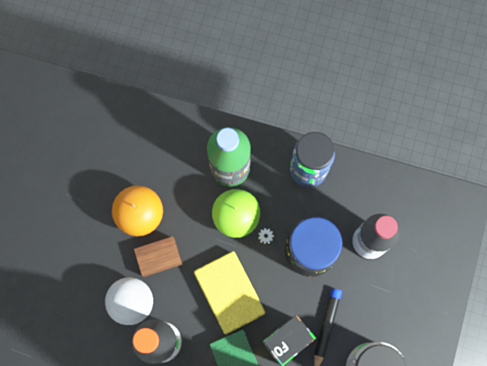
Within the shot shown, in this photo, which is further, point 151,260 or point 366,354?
point 151,260

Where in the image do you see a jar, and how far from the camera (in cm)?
(312, 159), 113.4 cm

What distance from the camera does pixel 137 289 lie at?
1.159m

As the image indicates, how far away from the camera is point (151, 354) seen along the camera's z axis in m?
1.034

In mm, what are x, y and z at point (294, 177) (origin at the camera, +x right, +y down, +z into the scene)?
(81, -9, 1238)

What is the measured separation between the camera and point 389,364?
1.106 m

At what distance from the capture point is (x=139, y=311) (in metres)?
1.155

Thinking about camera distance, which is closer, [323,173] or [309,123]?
[323,173]

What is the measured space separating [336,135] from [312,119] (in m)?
0.073

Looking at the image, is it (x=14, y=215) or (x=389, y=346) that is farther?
(x=14, y=215)

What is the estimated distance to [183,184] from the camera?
1258 mm

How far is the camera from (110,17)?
2005 millimetres

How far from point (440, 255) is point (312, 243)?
239 millimetres

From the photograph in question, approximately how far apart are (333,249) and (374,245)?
0.195 ft

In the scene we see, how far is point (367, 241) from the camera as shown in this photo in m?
1.118

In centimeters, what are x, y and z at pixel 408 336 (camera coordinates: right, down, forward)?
(25.8, 24.0, 120.6)

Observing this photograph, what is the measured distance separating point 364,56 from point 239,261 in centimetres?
94.9

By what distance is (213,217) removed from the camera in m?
1.202
